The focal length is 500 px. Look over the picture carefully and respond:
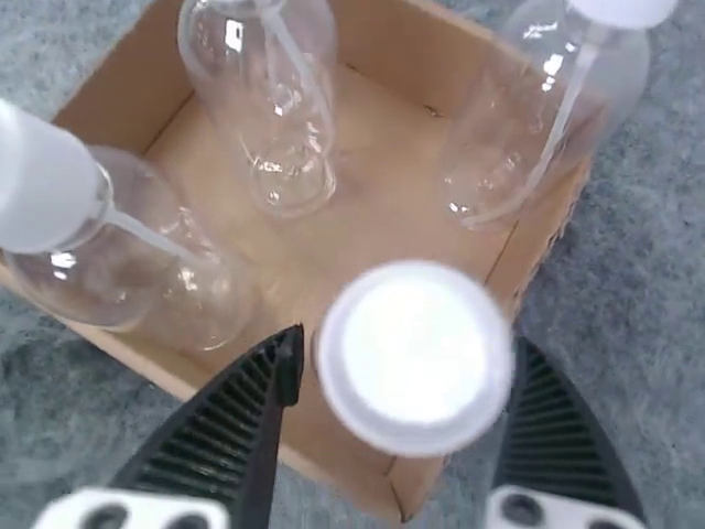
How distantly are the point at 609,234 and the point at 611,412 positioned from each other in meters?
0.075

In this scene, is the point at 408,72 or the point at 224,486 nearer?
the point at 224,486

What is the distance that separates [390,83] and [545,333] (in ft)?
0.444

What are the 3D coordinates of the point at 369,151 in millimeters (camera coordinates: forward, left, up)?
(234, -3, 54)

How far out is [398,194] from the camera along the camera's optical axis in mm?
228

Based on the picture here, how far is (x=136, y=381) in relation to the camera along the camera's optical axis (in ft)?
0.625

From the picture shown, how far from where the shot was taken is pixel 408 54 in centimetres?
21.8

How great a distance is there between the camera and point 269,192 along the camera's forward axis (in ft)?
0.715

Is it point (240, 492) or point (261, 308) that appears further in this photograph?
point (261, 308)

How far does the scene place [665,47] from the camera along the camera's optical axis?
0.248 metres

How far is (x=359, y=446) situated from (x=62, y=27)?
25.0 centimetres

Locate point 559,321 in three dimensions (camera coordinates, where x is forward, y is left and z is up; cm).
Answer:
(20.2, -8.0, -2.3)

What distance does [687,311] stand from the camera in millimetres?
206

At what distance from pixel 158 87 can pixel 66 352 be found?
11.9 cm

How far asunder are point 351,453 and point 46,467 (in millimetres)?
112

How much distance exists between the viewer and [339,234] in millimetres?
222

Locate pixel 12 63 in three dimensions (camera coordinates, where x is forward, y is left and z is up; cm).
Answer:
(24.2, 17.2, 9.9)

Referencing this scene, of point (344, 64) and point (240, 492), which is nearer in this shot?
point (240, 492)

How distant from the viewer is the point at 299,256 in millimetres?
218

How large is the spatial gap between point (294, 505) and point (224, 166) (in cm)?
14.7

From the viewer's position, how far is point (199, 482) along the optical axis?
0.270 ft
